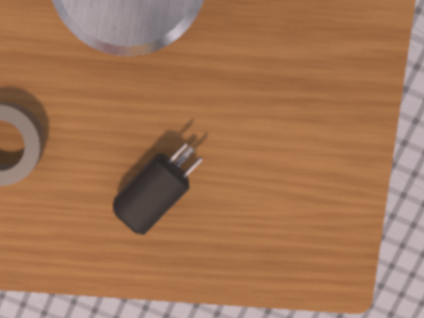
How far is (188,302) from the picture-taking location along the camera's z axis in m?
0.382

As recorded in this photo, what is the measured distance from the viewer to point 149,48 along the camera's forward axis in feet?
0.754

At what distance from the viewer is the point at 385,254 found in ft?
1.282

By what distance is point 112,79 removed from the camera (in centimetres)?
34.7

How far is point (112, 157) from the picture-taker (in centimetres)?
35.7

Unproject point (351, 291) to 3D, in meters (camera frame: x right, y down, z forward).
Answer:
(0.092, 0.089, 0.393)

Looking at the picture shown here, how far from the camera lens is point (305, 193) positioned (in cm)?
37.6

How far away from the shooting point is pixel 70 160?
354mm

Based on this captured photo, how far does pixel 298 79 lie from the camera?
361mm

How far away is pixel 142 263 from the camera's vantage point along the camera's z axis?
0.373 meters
